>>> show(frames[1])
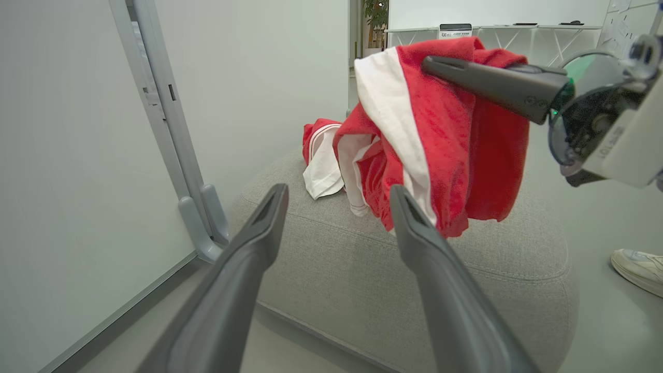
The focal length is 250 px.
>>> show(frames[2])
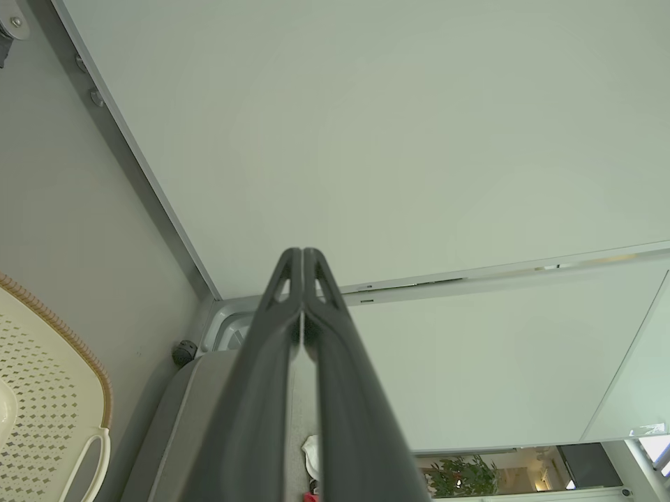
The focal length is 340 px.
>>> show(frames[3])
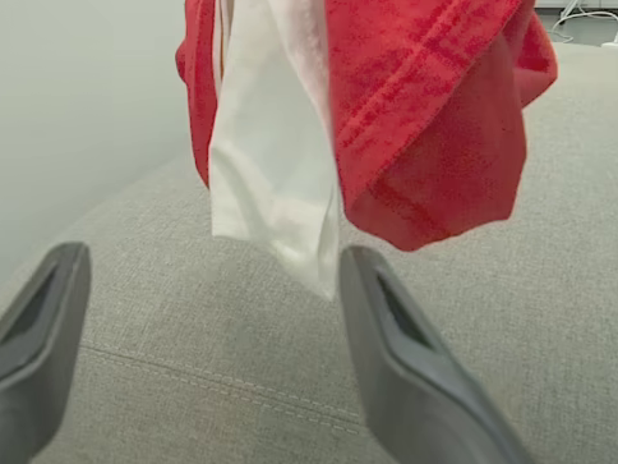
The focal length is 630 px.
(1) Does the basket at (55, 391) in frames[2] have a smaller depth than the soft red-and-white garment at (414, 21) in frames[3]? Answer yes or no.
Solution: no
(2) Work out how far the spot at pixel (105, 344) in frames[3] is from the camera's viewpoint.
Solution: 37.9 cm
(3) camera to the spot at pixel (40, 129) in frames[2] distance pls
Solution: 51.3 cm
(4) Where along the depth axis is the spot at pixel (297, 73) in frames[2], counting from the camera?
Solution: 59.5 cm
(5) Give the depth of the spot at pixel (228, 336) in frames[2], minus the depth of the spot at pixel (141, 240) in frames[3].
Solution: 51.3 cm
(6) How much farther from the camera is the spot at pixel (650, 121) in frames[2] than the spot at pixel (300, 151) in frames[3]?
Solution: 45.9 cm
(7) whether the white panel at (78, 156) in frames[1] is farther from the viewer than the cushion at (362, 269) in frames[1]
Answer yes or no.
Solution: yes
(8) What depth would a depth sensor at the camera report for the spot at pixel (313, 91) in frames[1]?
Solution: 107.5 cm
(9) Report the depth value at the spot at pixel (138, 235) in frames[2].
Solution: 73.7 cm
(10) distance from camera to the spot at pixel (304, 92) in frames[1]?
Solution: 102.1 cm
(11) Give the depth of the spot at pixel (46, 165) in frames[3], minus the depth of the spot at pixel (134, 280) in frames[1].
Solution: 25.0 cm
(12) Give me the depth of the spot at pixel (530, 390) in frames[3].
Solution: 33.3 cm
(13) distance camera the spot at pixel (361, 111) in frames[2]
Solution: 64.1 cm
